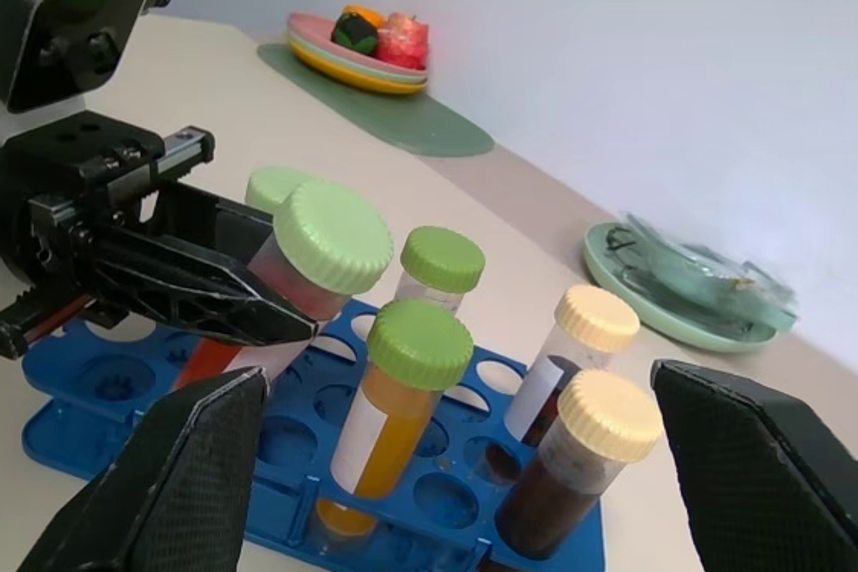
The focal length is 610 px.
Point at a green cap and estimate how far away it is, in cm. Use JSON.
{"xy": [420, 345], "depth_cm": 19.4}
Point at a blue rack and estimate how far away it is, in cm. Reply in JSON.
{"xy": [423, 551], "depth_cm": 24.8}
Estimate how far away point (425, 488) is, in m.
0.249
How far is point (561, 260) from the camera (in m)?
0.571
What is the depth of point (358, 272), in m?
0.171
